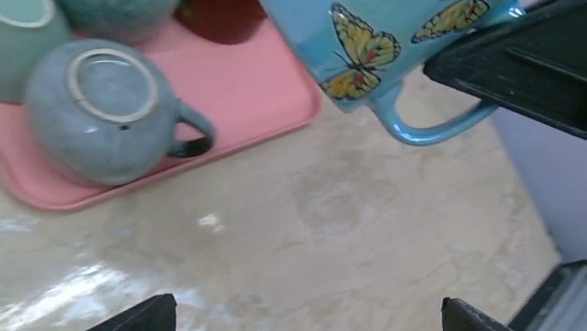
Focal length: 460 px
Input: Suppose the teal mug at (362, 12) stays put and the small green mug at (8, 24) gets nudged toward it. Seen from the camera, does the small green mug at (8, 24) slide right or left?
Output: Right.
Input: Moving the small green mug at (8, 24) and the teal mug at (362, 12) only sideways so that one eclipses the other as seen from the camera, which does the eclipsing, the small green mug at (8, 24) or the teal mug at (362, 12)?
Output: The teal mug.
Input: Suppose the robot spins its wrist half a turn around the camera's viewing axis. Would the teal mug at (362, 12) then appear left or right of the small green mug at (8, 24)?
Output: Left.
Input: A gripper starting at the camera moves straight at a fixed speed. Which of the small green mug at (8, 24) or the teal mug at (362, 12) takes more time to reach?
Output: The small green mug.
